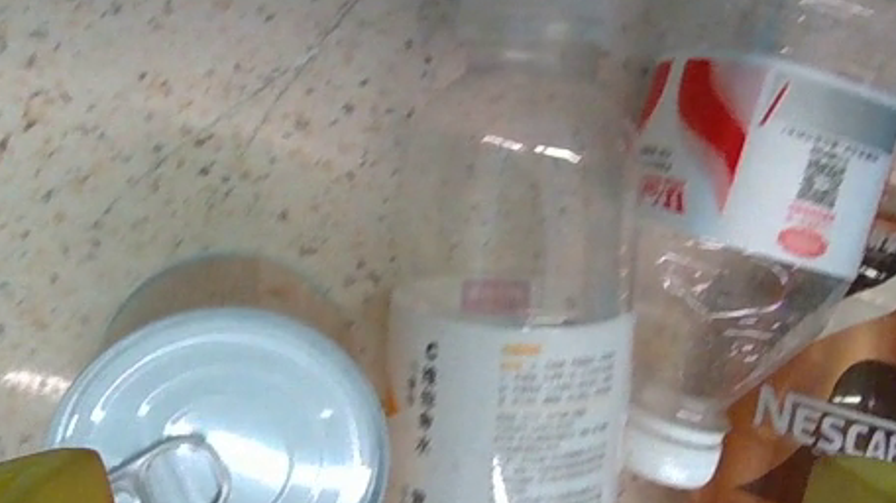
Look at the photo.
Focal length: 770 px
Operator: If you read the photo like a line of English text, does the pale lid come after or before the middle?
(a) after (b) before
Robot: b
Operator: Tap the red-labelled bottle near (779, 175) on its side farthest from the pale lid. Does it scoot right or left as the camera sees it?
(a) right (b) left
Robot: b
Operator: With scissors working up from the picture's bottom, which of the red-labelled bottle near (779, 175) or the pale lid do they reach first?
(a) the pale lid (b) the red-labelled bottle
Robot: a
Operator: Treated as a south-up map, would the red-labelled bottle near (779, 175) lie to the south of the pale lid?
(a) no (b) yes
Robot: b
